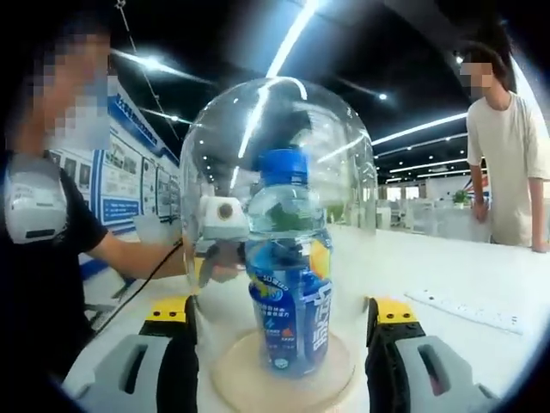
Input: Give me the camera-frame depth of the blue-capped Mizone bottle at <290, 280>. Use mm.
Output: 113 mm
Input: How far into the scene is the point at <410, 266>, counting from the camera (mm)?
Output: 417 mm
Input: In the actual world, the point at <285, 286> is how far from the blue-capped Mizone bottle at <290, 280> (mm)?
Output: 5 mm
